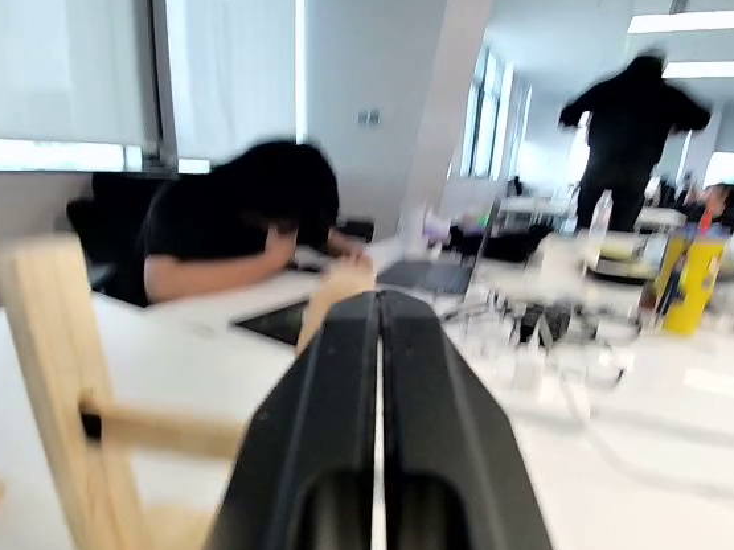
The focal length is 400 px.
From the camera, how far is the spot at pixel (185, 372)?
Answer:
53.2 cm
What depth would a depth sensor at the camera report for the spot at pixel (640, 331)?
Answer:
74.1 cm
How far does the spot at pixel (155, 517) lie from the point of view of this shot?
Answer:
27.4 cm
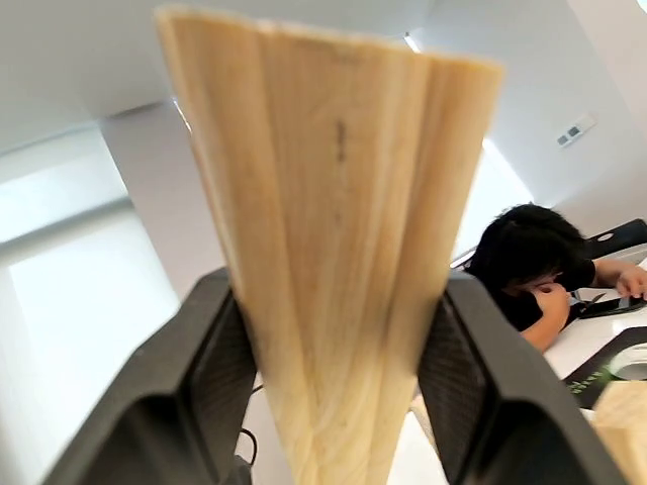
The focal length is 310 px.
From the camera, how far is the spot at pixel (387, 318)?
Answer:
6.9 cm
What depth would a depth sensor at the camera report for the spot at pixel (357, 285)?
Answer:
6.3 cm
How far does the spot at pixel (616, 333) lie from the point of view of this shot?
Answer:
68.6 cm
